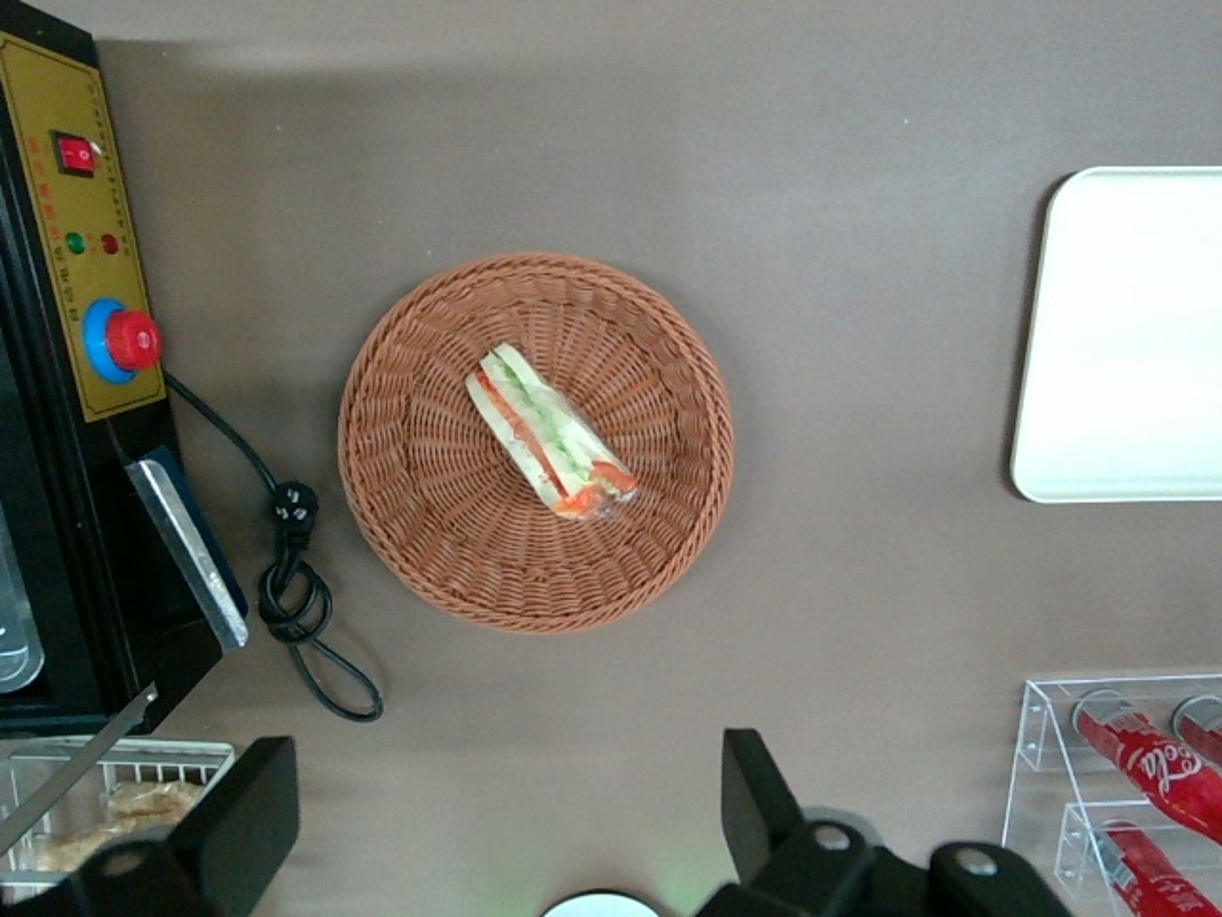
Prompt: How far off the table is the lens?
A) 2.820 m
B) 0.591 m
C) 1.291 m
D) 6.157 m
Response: B

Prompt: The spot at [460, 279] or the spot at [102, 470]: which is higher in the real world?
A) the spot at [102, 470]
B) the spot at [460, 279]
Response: A

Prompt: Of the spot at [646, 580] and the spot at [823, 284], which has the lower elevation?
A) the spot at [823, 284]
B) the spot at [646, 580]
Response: A

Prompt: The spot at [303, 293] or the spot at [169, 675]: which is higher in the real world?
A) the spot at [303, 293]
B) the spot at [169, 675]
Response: B

